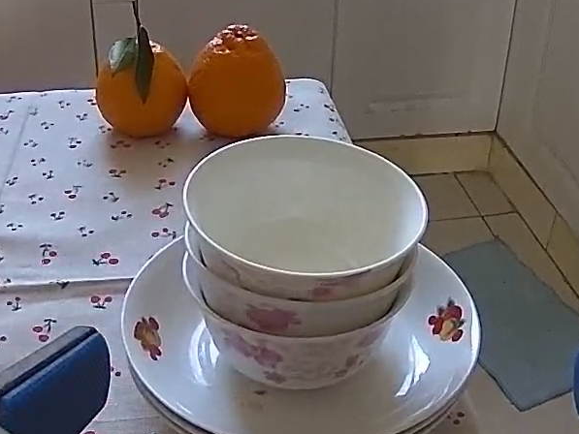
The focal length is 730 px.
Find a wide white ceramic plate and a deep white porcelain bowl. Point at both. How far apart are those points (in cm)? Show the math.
Wide white ceramic plate: pixel (425, 356), depth ≈ 37.8 cm
Deep white porcelain bowl: pixel (290, 217), depth ≈ 36.2 cm
Difference in the image plane ≈ 10.4 cm
Depth difference = 37.8 - 36.2 = 1.6 cm
Total distance = √(difference in the image plane² + depth difference²) = √(10.4² + 1.6²) = 10.5 cm
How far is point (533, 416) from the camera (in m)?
1.044
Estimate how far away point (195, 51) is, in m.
1.357
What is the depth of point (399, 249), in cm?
30.8
